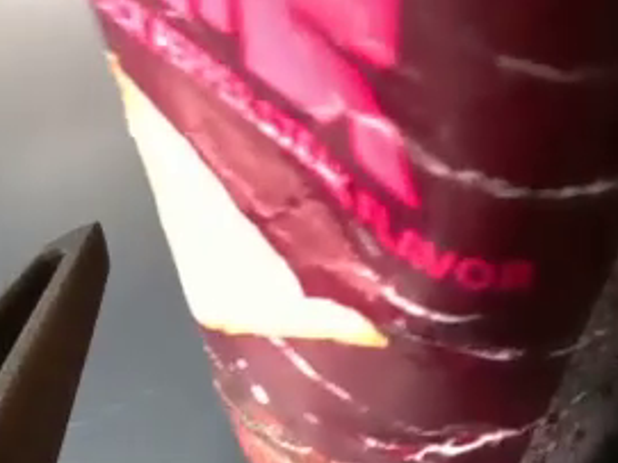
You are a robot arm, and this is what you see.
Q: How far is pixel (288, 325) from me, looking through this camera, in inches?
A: Estimated at 2.6 in.
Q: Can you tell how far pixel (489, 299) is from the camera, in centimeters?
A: Its depth is about 5.4 cm.
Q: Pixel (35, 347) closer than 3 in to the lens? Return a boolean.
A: False
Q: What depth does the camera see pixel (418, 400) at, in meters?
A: Roughly 0.064 m.
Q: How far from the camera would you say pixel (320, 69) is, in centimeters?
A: That's 4.6 cm.
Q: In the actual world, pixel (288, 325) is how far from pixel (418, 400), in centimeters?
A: I'd say 1.3 cm.
